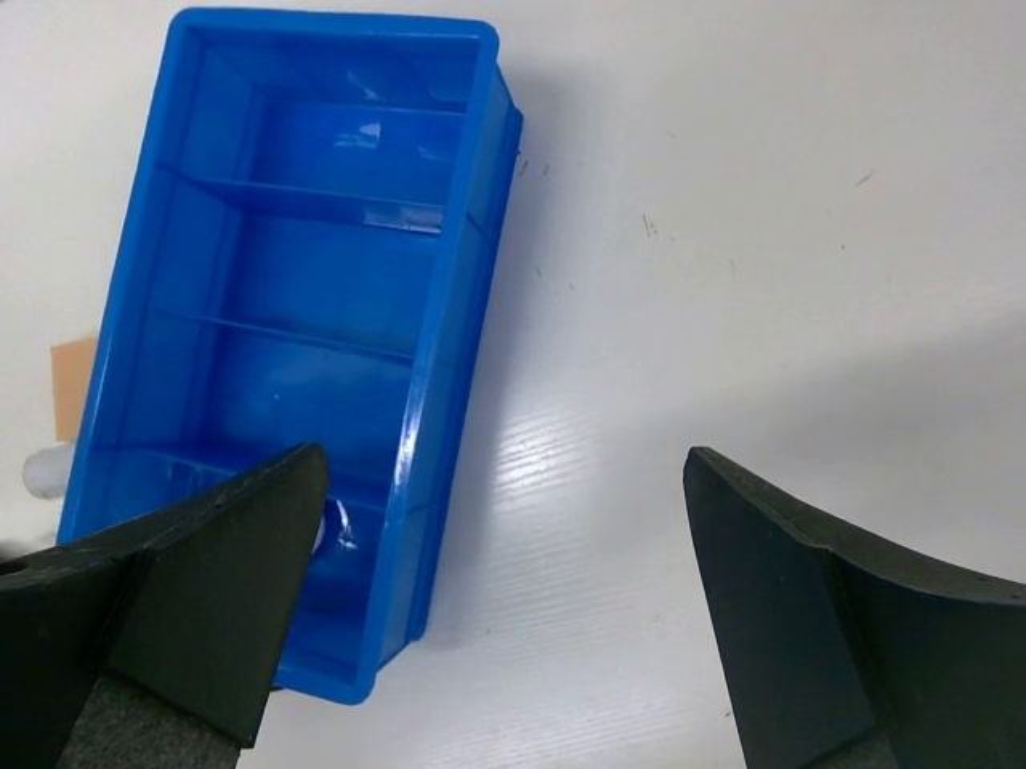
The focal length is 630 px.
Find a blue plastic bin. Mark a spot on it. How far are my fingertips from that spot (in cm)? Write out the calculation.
Where the fingertips would meet: at (502, 460), depth ≈ 14.9 cm
Blue plastic bin: at (297, 300), depth ≈ 41.4 cm
Forward = object depth - fingertip depth = 41.4 - 14.9 = 26.5 cm
Right of the fingertips ≈ -14.6 cm
Down from the fingertips ≈ -7.2 cm
Distance = √(forward² + right² + down²) = √(26.5² + (-14.6)² + (-7.2)²) = 31.1 cm
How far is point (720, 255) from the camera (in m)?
0.36
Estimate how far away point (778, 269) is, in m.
0.36
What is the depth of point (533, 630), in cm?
36.8
